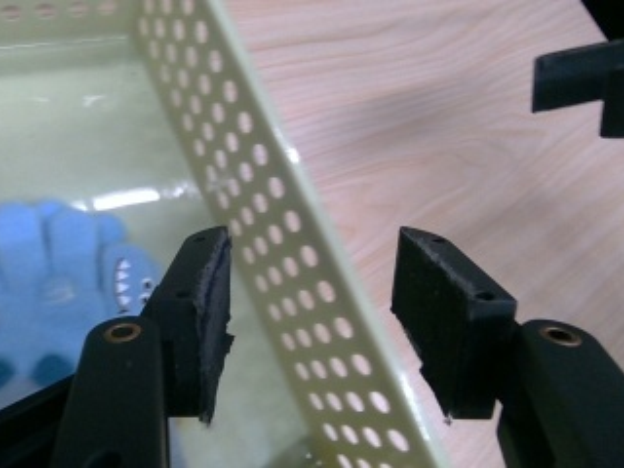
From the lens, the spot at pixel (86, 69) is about 22 centimeters away.
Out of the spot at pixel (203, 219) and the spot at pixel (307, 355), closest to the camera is the spot at pixel (307, 355).
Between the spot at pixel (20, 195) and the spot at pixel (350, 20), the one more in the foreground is the spot at pixel (20, 195).
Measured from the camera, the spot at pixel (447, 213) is 31 centimeters away.
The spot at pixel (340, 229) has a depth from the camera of 26 centimeters.
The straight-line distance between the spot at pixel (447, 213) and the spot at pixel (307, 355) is 17 centimeters.
